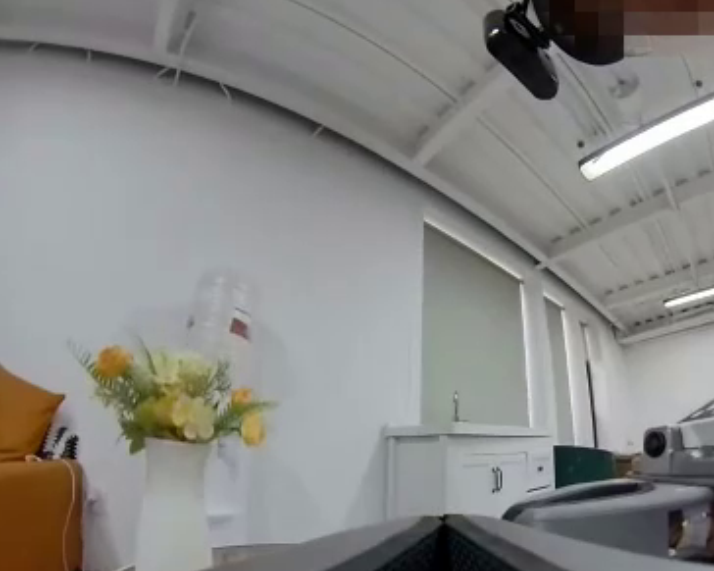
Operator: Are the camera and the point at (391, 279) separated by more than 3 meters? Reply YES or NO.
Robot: NO
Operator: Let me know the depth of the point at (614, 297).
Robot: Roughly 3.46 meters.
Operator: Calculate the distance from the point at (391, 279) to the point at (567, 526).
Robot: Roughly 1.96 meters.
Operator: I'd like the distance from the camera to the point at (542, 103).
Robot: Estimated at 1.87 meters.
